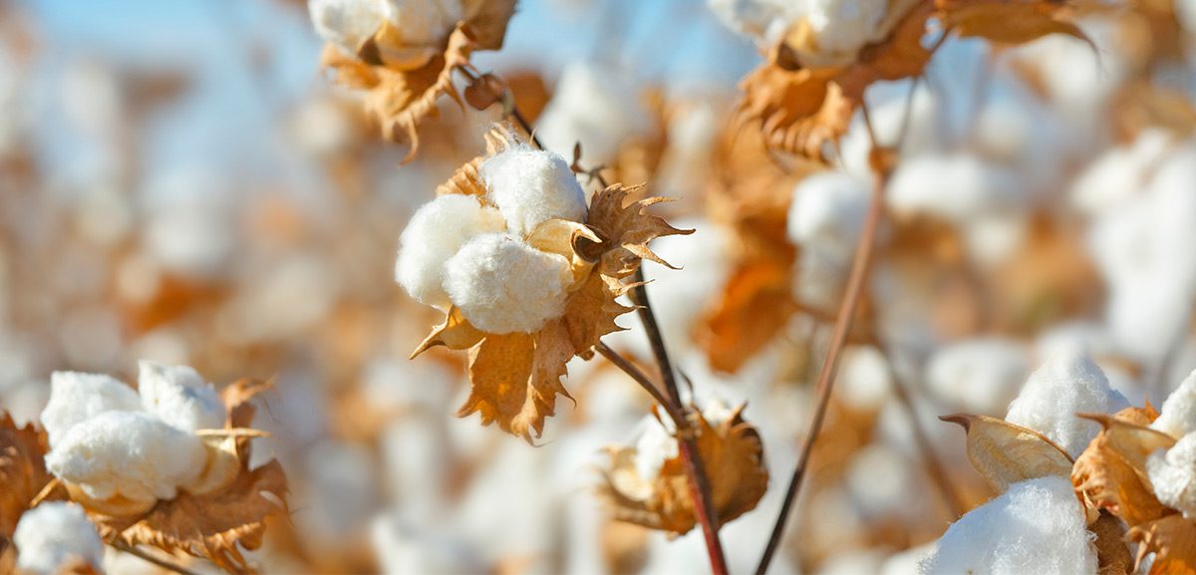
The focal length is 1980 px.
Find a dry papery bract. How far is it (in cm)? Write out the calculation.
Location: (586, 309)
Opposite edges: (485, 424), (615, 184)
Apparent size = sqrt((615 - 485)^2 + (424 - 184)^2) = 273 px
True size ≈ 8.6 cm
Distance from the camera = focal length * true size / apparent size = 1980 * 8.6 / 273 = 62.4 cm
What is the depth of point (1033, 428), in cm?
63.3
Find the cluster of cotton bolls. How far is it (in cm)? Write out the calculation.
Location: (495, 243)
Opposite edges: (438, 307), (567, 163)
Apparent size = sqrt((567 - 438)^2 + (307 - 163)^2) = 193 px
True size ≈ 6.0 cm
Distance from the camera = focal length * true size / apparent size = 1980 * 6.0 / 193 = 61.6 cm
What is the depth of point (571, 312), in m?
0.629
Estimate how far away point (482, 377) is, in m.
0.636
